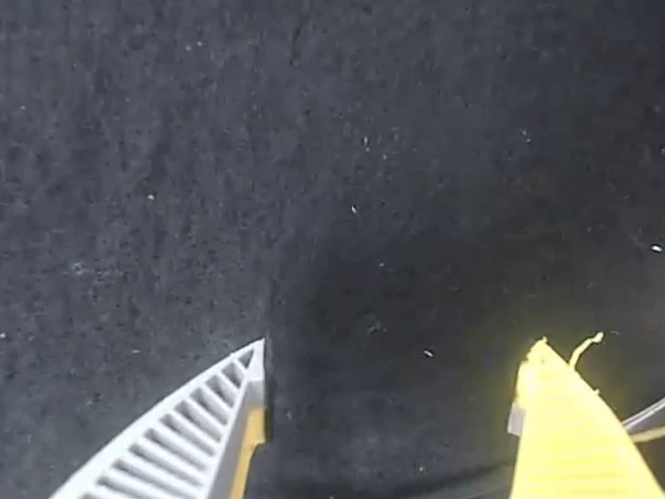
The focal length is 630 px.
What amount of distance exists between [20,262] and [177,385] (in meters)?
0.04

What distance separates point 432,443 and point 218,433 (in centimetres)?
5.9

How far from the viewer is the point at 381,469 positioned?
0.14 meters

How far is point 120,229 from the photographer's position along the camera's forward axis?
131 millimetres

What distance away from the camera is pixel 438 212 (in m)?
0.13

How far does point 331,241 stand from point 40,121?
0.06 m

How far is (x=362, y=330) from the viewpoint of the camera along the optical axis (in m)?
0.14

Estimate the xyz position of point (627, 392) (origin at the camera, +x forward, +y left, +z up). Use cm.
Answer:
(13.9, -6.6, -3.2)

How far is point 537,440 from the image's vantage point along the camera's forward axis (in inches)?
3.84

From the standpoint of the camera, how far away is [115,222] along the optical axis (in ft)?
0.43

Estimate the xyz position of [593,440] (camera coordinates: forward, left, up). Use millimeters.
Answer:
(96, -40, -29)

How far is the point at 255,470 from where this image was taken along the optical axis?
140mm

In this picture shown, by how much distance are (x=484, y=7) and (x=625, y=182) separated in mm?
46

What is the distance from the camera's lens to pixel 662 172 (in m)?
0.13

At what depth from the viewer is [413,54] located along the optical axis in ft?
0.42

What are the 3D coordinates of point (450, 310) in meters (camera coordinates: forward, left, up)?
(0.135, -0.026, -0.013)

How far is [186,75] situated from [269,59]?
0.055 feet

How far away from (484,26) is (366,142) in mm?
32
